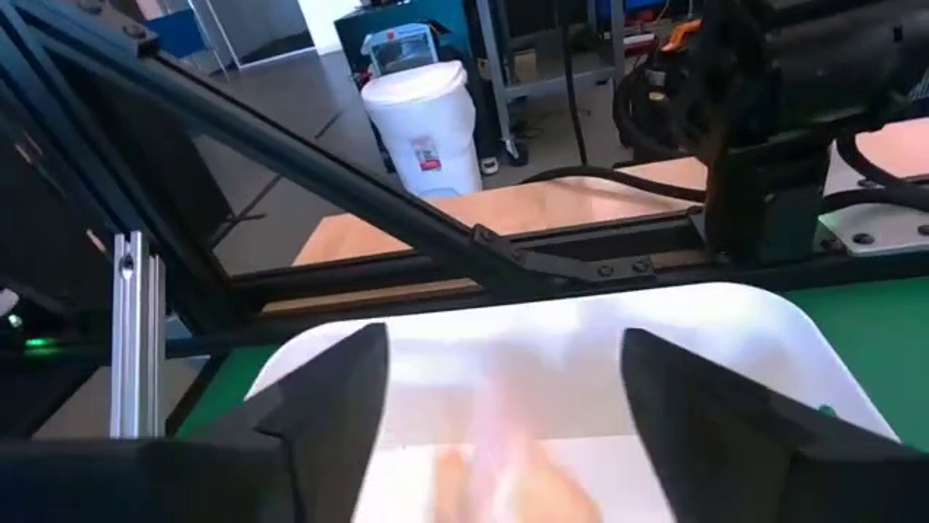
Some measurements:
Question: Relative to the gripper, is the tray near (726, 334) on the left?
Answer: nope

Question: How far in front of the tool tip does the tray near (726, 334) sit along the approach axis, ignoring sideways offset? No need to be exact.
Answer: Looks like 0.05m.

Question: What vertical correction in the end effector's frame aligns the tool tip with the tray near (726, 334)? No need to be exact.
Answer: Shift 0.02m down.

